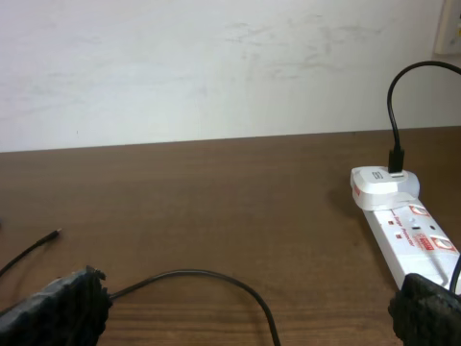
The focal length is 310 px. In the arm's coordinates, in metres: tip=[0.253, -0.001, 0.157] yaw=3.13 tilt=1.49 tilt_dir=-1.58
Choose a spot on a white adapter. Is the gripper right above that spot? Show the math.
White adapter: pixel (382, 181)
Going straight down, the gripper lands: below the picture
Gap right in the picture ≈ 0.137 m
Gap up in the picture ≈ 0.235 m
Picture right, in the arm's axes = (cos(yaw), sin(yaw)) = (cos(3.13), sin(3.13)) = (-1.000, 0.012)
Picture up, in the arm's axes = (-sin(yaw), cos(yaw)) = (-0.012, -1.000)
Move = gap right × picture right + gap up × picture up = 0.137 × (-1.000, 0.012) + 0.235 × (-0.012, -1.000) = (-0.140, -0.233) m
Target = tip + move = (0.253, -0.001) + (-0.140, -0.233) = (0.113, -0.234) m
Length of the move = √((-0.140)² + (-0.233)²) = 0.272 m
Lined up (within 0.02 m)? 0.272 ≥ 0.02, so no
